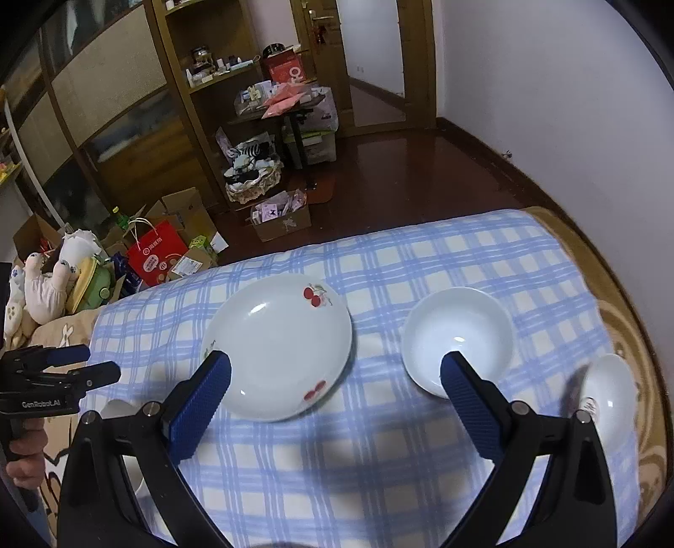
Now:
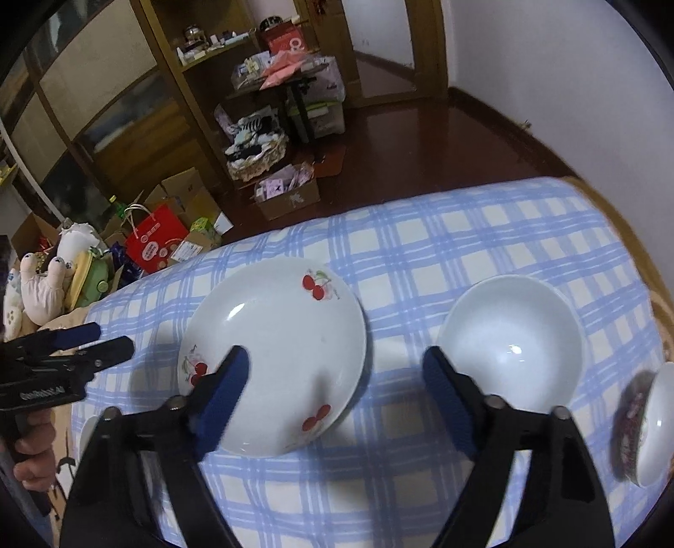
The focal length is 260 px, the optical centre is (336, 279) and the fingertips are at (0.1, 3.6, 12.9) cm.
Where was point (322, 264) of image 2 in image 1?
[319, 280]
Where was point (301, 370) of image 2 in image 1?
[303, 358]
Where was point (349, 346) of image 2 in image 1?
[338, 341]
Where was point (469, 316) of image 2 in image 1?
[425, 317]
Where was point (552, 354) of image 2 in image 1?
[492, 345]
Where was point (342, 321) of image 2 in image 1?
[333, 322]
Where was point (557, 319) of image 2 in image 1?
[497, 320]
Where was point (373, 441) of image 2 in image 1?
[357, 407]
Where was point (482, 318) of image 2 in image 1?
[436, 318]
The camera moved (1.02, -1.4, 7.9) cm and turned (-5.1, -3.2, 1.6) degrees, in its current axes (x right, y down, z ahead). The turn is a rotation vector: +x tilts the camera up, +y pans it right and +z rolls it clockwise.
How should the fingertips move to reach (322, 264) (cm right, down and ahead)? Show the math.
Match in image 1: (319, 280)
Lens distortion: too large to triangulate
Estimated depth ≈ 24.3 cm
Right of the camera = (x − centre x) × depth ÷ focal length = (322 − 336) × 24.3 ÷ 260 = -1.3 cm
Down from the camera = (y − centre y) × depth ÷ focal length = (264 − 279) × 24.3 ÷ 260 = -1.4 cm
From the fingertips = (right, down, depth) − fingertips = (-1.3, -1.4, 24.3) − (0.1, 3.6, 12.9) = (-1.4, -5.0, 11.4) cm
Is that point where the fingertips would close? no
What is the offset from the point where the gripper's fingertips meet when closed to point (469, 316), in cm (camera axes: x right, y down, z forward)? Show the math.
Match in image 1: (425, 317)
Lens distortion: too large to triangulate
Estimated depth ≈ 17.2 cm
Right of the camera ≈ 9.8 cm
Down from the camera ≈ 2.7 cm
From the fingertips = (right, down, depth) − fingertips = (9.8, 2.7, 17.2) − (0.1, 3.6, 12.9) = (9.7, -0.9, 4.3) cm
Is that point where the fingertips would close? no
